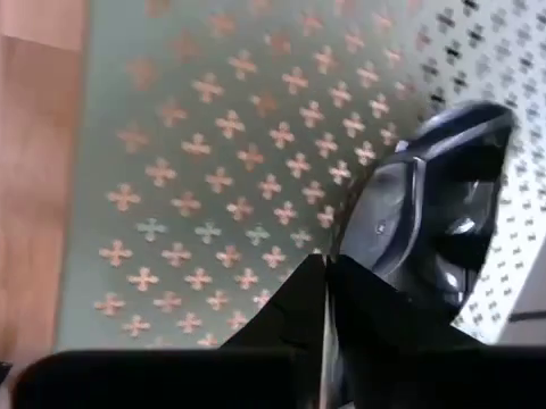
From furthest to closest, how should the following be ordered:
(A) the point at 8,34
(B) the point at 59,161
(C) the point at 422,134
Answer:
(B) the point at 59,161, (A) the point at 8,34, (C) the point at 422,134

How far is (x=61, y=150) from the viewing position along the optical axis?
0.694 feet

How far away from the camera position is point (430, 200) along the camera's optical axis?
12.9cm

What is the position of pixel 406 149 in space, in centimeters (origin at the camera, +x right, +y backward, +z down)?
(4.6, -12.4, -1.9)

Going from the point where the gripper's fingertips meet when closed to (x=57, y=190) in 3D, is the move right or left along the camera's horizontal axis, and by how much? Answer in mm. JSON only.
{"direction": "left", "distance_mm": 140}

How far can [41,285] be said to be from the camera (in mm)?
233

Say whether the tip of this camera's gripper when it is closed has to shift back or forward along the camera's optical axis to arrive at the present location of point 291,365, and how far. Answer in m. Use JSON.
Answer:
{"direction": "back", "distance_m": 0.073}

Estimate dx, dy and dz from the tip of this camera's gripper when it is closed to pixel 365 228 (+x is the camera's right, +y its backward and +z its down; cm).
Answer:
(1.5, -1.9, -1.0)

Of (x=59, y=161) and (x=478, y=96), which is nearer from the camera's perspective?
(x=478, y=96)

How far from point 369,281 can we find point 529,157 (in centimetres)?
13.0

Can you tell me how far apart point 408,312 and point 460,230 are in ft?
0.268

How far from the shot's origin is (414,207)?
0.128m

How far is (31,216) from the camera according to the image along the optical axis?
0.218 meters

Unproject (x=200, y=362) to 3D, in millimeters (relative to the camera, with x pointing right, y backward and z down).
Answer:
(-7, -36, 15)

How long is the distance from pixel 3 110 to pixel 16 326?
131 millimetres

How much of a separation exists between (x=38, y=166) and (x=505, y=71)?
0.233m

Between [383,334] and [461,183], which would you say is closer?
[383,334]

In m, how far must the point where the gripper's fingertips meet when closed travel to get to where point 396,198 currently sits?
0.038

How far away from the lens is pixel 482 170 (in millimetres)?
130

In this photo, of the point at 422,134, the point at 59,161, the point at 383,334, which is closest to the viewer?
the point at 383,334

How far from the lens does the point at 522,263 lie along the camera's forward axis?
0.185 metres

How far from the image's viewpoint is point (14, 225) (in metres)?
0.216

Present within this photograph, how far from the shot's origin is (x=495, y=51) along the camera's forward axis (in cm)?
13.5

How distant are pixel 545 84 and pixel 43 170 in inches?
9.96

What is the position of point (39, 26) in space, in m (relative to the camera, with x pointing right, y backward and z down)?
(-0.115, -0.189, -0.088)

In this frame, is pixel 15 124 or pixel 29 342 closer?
pixel 15 124
